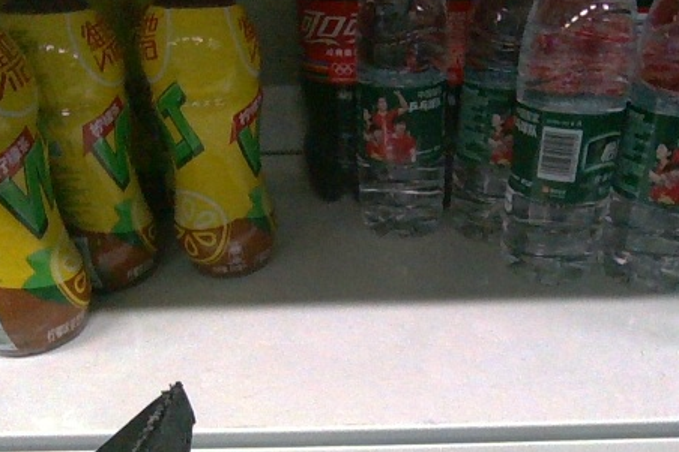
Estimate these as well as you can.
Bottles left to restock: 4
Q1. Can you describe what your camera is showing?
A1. A pale shelf holds yellow lemon tea bottles on the left, clear water bottles with green labels on the right, and a dark cola bottle with a red label behind them.

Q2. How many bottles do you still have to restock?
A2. I still have 4 bottles to restock.

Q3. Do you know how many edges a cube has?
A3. A cube has 12 edges.

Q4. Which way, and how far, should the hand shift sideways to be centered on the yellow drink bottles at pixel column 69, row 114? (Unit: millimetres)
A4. Left: 176 millimetres.

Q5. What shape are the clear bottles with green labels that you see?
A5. They are roughly cylindrical.

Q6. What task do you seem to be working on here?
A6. Handling drinks on a shelf

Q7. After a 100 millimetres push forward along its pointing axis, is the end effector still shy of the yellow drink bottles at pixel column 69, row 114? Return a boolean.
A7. True

